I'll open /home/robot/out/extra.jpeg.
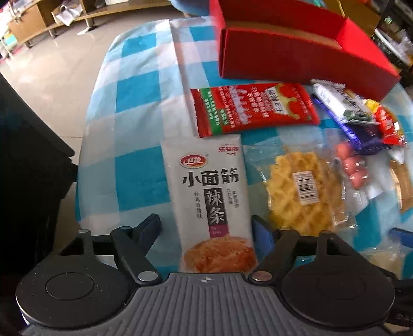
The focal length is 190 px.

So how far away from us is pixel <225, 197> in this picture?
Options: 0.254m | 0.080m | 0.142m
0.142m
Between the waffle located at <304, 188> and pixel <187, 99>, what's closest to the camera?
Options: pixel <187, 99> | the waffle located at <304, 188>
the waffle located at <304, 188>
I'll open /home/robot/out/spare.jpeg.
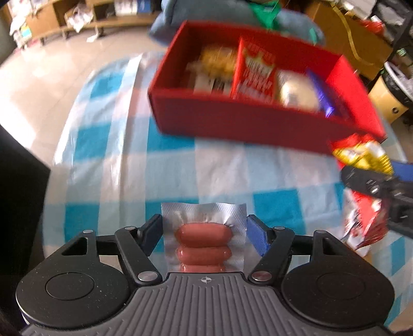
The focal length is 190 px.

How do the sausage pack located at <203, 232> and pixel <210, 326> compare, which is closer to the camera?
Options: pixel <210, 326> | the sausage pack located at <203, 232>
pixel <210, 326>
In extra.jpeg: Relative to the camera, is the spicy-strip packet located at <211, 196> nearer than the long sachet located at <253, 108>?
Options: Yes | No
Yes
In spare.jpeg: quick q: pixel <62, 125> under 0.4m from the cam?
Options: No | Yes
No
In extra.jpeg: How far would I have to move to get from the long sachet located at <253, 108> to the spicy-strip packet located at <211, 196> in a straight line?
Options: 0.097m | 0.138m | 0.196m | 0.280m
0.097m
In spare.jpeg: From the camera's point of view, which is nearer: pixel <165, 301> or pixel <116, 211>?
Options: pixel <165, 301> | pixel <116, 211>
pixel <165, 301>
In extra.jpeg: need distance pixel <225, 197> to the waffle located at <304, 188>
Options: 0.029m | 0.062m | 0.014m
0.062m
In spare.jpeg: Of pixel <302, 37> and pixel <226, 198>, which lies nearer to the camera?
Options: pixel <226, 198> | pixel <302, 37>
pixel <226, 198>
